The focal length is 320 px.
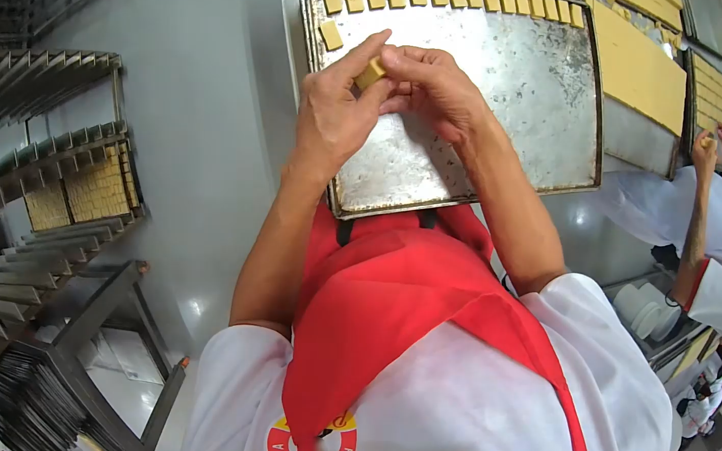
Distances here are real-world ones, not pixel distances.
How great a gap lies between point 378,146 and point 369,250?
0.14m

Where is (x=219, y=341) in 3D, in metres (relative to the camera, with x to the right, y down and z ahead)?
(-0.144, 0.117, 0.281)

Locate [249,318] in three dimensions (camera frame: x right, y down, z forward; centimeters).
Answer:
(-12.7, 10.5, 33.0)

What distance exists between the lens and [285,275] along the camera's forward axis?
1.071ft

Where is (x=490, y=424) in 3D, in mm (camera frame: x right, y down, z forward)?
(89, 134, 168)

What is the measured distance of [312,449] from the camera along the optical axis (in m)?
0.17

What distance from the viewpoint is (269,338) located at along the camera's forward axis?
297 millimetres

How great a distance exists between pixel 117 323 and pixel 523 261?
1.80m

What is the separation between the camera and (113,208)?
3.363 ft

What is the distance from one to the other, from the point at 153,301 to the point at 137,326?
7.64 inches

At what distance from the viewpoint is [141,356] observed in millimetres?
1292

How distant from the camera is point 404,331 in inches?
7.70

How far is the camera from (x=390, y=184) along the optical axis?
1.361 feet

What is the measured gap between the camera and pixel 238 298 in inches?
13.53

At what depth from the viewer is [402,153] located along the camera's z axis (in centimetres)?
40.5
